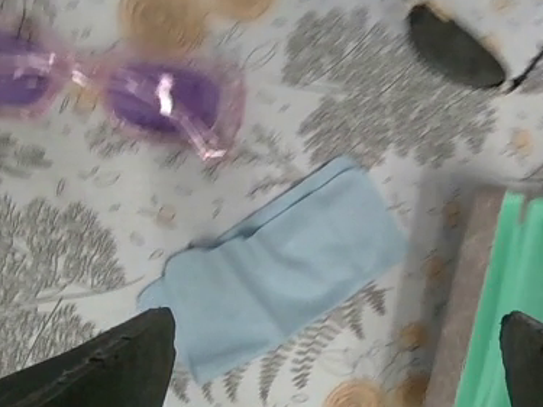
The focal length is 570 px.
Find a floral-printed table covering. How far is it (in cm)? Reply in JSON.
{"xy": [22, 231], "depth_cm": 26.2}
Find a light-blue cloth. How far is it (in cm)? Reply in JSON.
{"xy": [243, 291], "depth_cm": 29.6}
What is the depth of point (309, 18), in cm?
28.8
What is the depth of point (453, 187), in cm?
33.5
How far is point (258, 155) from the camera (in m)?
0.292
